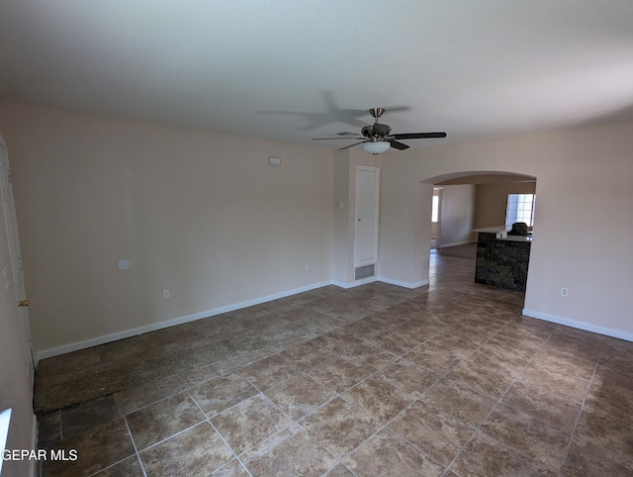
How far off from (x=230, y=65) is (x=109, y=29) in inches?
26.9

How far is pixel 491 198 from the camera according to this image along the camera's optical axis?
424 inches

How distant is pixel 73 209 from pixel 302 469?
10.5ft

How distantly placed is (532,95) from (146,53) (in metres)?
2.97

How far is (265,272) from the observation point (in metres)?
4.70

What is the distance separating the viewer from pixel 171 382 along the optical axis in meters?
2.64

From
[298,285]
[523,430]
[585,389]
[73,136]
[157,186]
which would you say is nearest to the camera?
[523,430]

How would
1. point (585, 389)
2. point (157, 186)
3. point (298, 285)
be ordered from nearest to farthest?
point (585, 389), point (157, 186), point (298, 285)

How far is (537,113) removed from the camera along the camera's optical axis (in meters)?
3.05

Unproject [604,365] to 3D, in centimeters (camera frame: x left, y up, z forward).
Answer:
(-280, -124, 293)

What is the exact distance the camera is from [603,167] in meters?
3.48

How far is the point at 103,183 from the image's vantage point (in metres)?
3.22

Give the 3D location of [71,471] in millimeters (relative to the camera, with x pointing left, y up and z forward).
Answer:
(1428, -1359, 1759)

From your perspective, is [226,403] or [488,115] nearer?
[226,403]

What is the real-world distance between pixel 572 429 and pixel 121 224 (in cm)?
441

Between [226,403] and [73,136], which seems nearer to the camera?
[226,403]

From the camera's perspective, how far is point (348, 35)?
65.5 inches

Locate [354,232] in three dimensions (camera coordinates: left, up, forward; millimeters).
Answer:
(-681, 115, 5395)

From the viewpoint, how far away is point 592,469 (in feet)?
5.85

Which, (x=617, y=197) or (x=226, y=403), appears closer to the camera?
(x=226, y=403)

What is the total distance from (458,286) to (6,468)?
5.86 metres

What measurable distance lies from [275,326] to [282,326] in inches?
3.5

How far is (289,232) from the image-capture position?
4.93m
